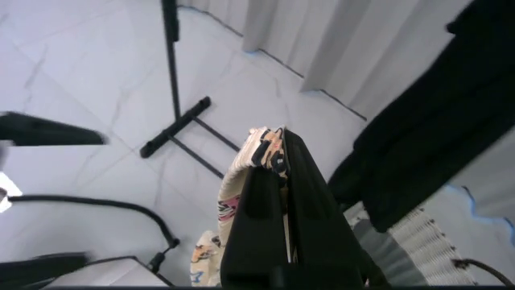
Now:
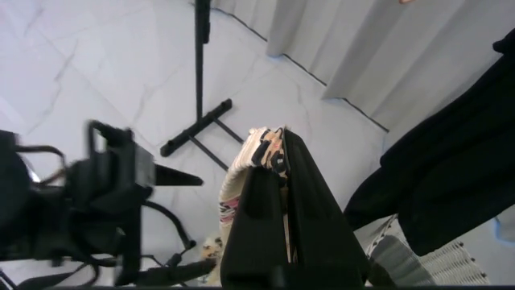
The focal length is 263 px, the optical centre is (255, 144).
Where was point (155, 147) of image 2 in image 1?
[134, 149]
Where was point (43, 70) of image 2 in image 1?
[11, 77]
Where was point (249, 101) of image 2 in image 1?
[228, 97]
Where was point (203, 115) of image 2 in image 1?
[182, 114]
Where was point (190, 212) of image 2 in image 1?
[173, 211]
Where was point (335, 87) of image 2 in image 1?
[312, 79]
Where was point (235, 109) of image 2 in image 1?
[214, 106]
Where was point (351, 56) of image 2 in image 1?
[325, 48]
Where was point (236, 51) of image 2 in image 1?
[212, 48]
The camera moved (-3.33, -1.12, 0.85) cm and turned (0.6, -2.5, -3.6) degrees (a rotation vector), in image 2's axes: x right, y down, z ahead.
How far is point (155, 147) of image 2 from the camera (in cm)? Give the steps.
Same point in image 1: (134, 149)
Lens distortion: small
With the camera's turn undone = (134, 149) rotated by (-0.6, 2.5, 3.6) degrees = (147, 145)
Shift in x = 147 − 155 = -8 px, too small to triangulate
Estimated depth ≈ 106.6 cm
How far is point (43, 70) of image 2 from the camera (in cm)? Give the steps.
Same point in image 1: (11, 77)
Lens distortion: small
With the camera's turn undone = (11, 77) rotated by (-0.6, 2.5, 3.6) degrees = (37, 68)
Shift in x = 37 − 43 = -6 px, too small to triangulate
Estimated depth ≈ 114.5 cm
